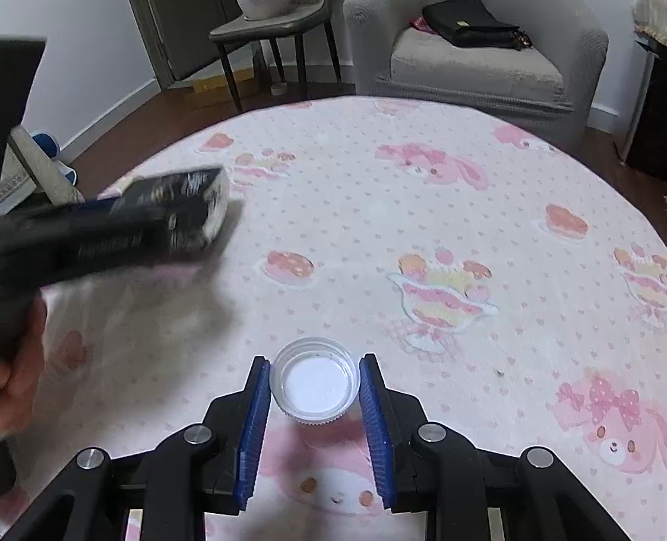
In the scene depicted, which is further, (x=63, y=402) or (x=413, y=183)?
(x=413, y=183)

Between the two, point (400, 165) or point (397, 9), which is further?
point (397, 9)

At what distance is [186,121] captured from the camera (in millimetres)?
1559

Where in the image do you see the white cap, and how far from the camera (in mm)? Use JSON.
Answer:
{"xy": [313, 387], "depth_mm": 119}

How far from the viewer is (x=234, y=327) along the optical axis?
6.95 inches

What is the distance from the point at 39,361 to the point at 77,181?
5.703ft

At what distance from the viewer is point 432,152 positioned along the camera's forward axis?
25.2cm

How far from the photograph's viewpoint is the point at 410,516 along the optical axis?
112mm

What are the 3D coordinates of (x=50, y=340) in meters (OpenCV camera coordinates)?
(-0.183, 0.046, 0.181)

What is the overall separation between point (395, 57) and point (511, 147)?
0.741 metres

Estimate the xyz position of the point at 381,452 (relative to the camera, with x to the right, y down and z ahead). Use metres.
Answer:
(0.011, 0.041, 0.074)

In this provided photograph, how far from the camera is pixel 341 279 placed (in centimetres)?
18.8

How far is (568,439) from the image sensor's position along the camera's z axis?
0.389 ft

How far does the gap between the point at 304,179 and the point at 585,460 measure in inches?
9.23

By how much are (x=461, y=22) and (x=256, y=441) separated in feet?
3.914

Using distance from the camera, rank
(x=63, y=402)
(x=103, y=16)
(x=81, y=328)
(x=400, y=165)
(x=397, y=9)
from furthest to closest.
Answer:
(x=103, y=16) > (x=397, y=9) > (x=400, y=165) > (x=81, y=328) > (x=63, y=402)

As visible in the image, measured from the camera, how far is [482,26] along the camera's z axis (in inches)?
32.89

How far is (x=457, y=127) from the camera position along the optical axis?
0.272 meters
